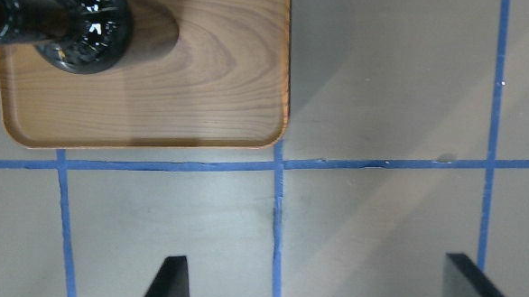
[INFO] fingertip move to the bottle at pixel [88, 24] (cm; use signs: + is left and down and forward): (14, -10, 13)
